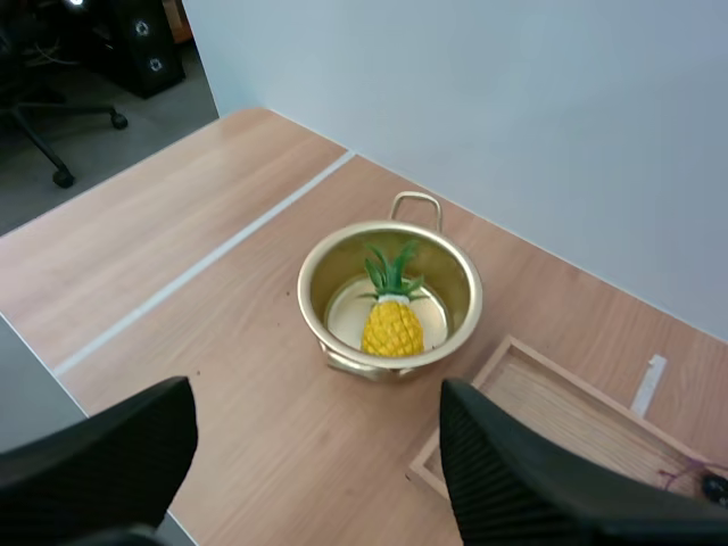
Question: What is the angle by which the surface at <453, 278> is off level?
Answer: Approx. 80 deg

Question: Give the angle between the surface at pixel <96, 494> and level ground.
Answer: Approx. 88 deg

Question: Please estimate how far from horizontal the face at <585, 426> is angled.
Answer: Approx. 1 deg

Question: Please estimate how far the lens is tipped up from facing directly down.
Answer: Approx. 39 deg

